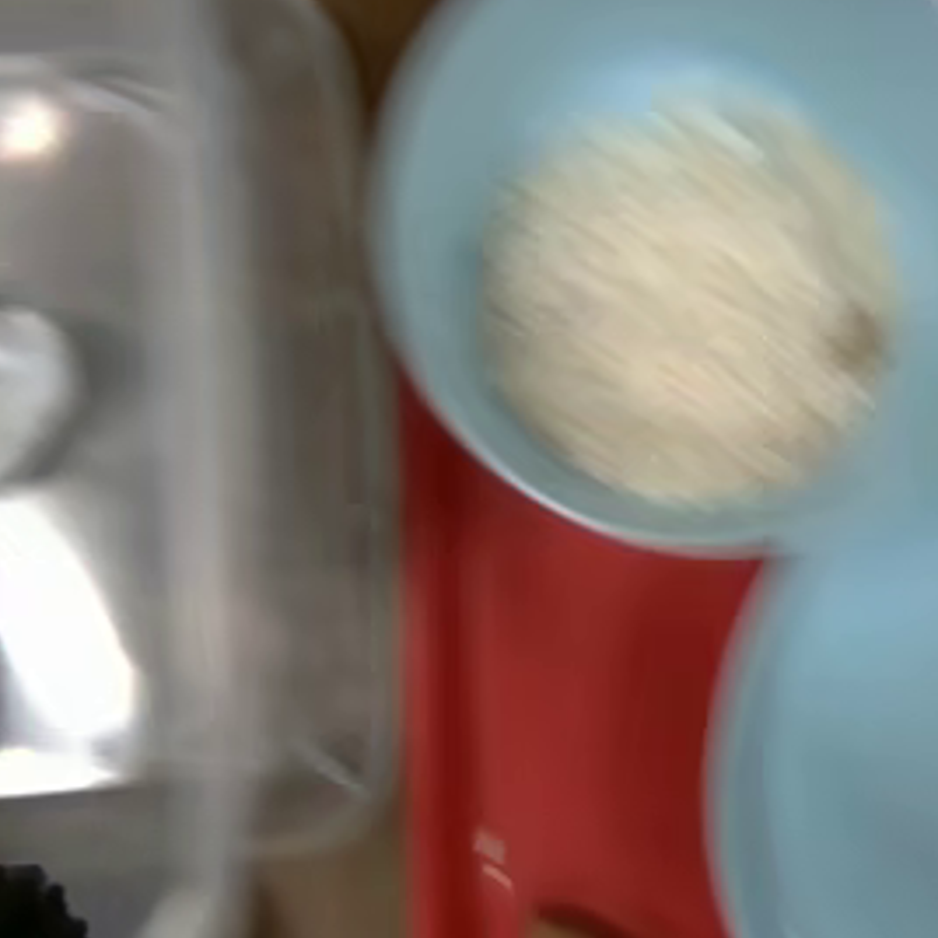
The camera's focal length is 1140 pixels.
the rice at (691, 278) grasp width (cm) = 8.6
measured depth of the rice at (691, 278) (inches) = 9.5
